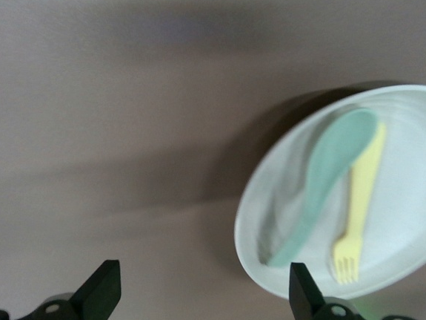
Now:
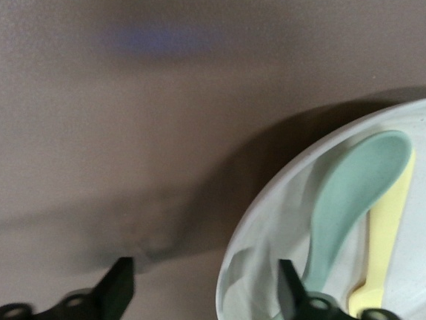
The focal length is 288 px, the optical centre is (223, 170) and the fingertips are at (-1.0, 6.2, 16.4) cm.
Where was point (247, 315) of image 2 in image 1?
[255, 251]
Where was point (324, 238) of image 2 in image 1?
[316, 190]
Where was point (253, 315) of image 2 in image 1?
[258, 251]
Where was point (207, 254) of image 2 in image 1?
[223, 201]
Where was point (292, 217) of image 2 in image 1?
[292, 173]
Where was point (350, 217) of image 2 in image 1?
[335, 173]
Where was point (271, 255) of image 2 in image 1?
[275, 204]
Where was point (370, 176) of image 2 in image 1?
[349, 142]
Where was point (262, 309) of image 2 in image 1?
[266, 247]
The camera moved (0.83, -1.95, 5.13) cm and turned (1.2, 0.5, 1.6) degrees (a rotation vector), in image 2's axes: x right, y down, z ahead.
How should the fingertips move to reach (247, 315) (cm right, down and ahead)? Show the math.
Same point in image 1: (255, 251)
Lens distortion: small
Corrected for the turn = (255, 251) rotated by (-1.2, -0.5, -1.6) degrees = (255, 257)
Shift in y = 257 - 315 = -58 px
Pixels from centre = 257 - 170 = 87 px
Depth = (focal length * move down - pixels from centre * move ahead) / shift = (288 * (-1.95) - 87 * 5.13) / (-58) = (-561.6 - 446.31) / (-58) = -1007.91 / (-58) = 17.4 cm
Right of the camera = (x - centre x) * depth / focal length = (247 - 223) * 17.4 / 288 = 1.4 cm
Down from the camera = (y - centre y) * depth / focal length = (315 - 170) * 17.4 / 288 = 8.8 cm
Offset = (right, down, depth) - fingertips = (1.4, 8.8, 17.4) - (-1.0, 6.2, 16.4) = (2.4, 2.6, 1.0) cm
Is that point where the fingertips would close? no
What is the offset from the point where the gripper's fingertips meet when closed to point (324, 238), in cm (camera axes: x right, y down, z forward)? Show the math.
Same point in image 1: (316, 190)
Lens distortion: small
Corrected for the turn = (316, 190) rotated by (-1.2, -0.5, -1.6) degrees = (314, 193)
Shift in y = 193 - 238 = -45 px
Pixels from centre = 193 - 170 = 23 px
Depth = (focal length * move down - pixels from centre * move ahead) / shift = (288 * (-1.95) - 23 * 5.13) / (-45) = (-561.6 - 117.99) / (-45) = -679.59 / (-45) = 15.1 cm
Right of the camera = (x - centre x) * depth / focal length = (324 - 223) * 15.1 / 288 = 5.3 cm
Down from the camera = (y - centre y) * depth / focal length = (238 - 170) * 15.1 / 288 = 3.6 cm
Offset = (right, down, depth) - fingertips = (5.3, 3.6, 15.1) - (-1.0, 6.2, 16.4) = (6.3, -2.6, -1.3) cm
Is that point where the fingertips would close? no
